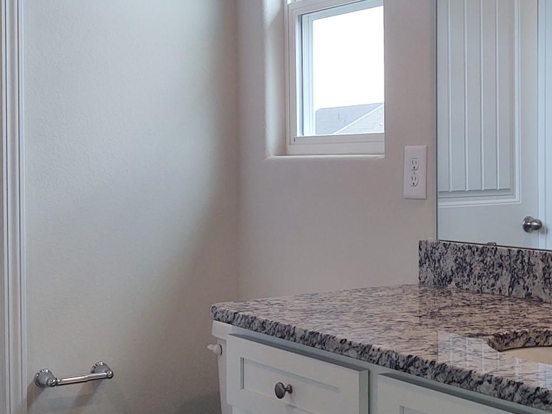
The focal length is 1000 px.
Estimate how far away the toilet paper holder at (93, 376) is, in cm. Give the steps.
Endpoints: (33, 380), (113, 370)
Physical size ~ 22.2 cm
Size in the image = sqrt((113 - 33)**2 + (380 - 370)**2) = 81 px
Distance = focal length * physical size / size in the image = 1000 * 22.2 / 81 = 274.1 cm
